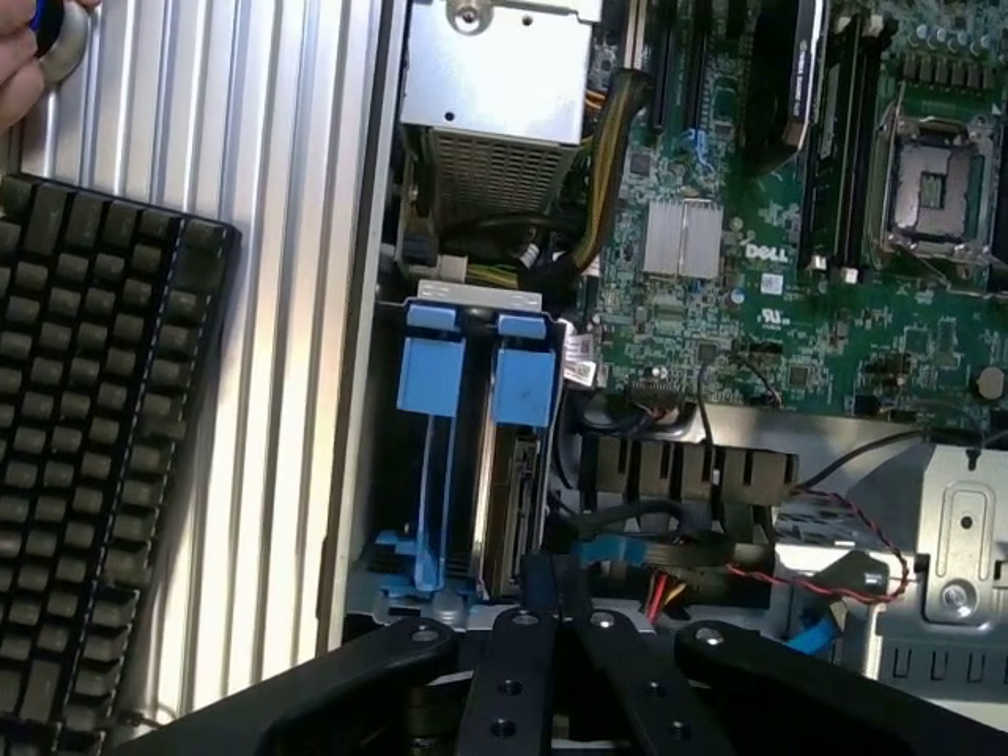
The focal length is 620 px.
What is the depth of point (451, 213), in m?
0.307
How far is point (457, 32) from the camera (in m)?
0.211
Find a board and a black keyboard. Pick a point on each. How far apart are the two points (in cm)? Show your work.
Board: pixel (655, 326), depth ~ 36.8 cm
Black keyboard: pixel (114, 284), depth ~ 33.5 cm
Difference across the image ~ 30.4 cm
Depth difference = 36.8 - 33.5 = 3.3 cm
Straight-line distance = sqrt(difference across the image**2 + depth difference**2) = sqrt(30.4**2 + 3.3**2) = 30.6 cm
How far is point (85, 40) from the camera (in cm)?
36.3
